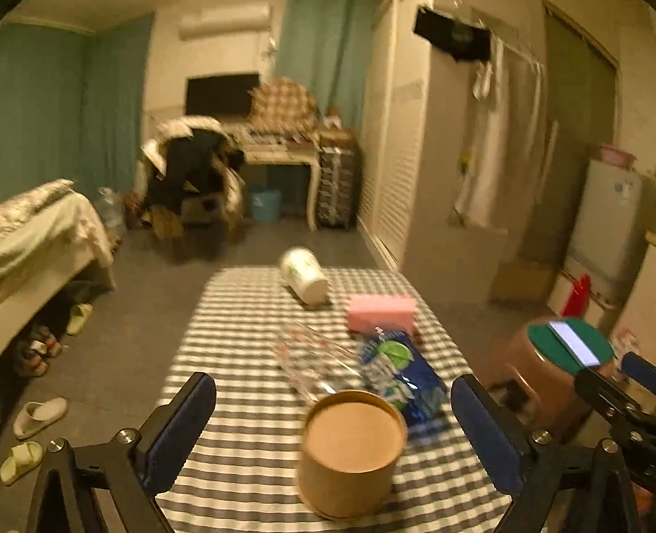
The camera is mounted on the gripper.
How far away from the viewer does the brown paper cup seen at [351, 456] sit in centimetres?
15.3

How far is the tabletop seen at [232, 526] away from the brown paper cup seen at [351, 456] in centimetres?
12.5

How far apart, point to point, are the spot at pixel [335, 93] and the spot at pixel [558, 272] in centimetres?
233.3

